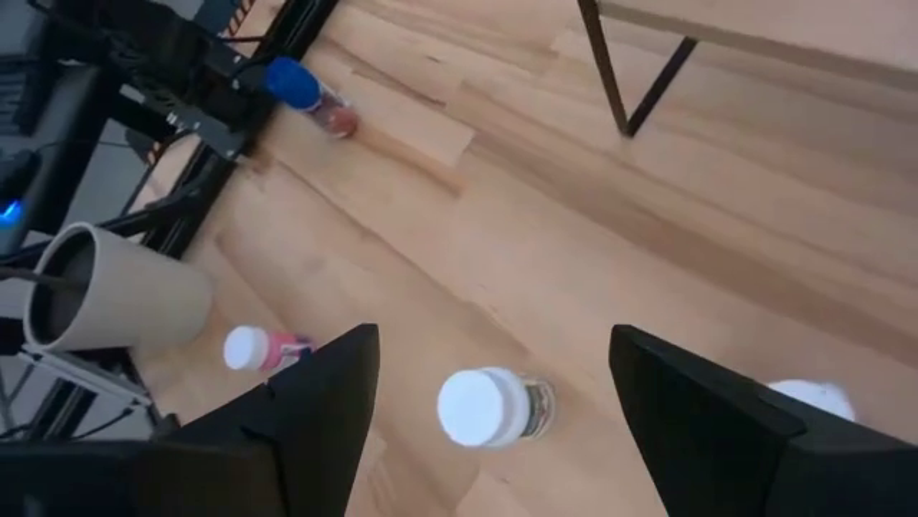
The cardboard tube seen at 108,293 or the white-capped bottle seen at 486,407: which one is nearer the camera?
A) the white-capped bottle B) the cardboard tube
A
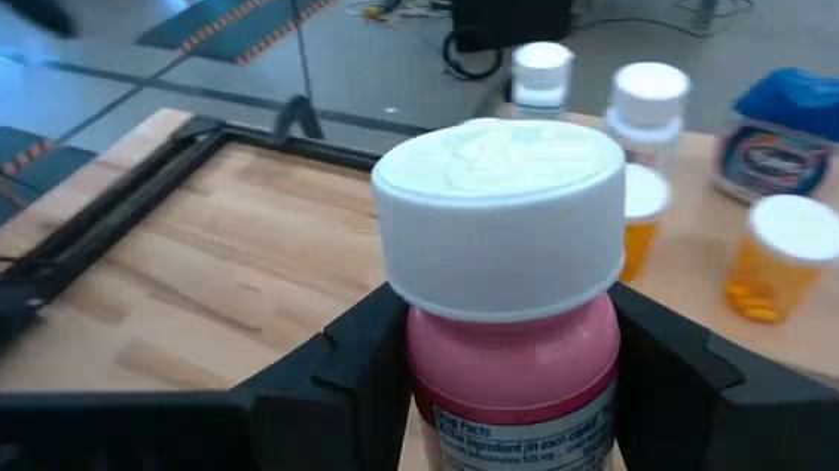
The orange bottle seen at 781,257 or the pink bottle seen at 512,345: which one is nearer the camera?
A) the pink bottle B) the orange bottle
A
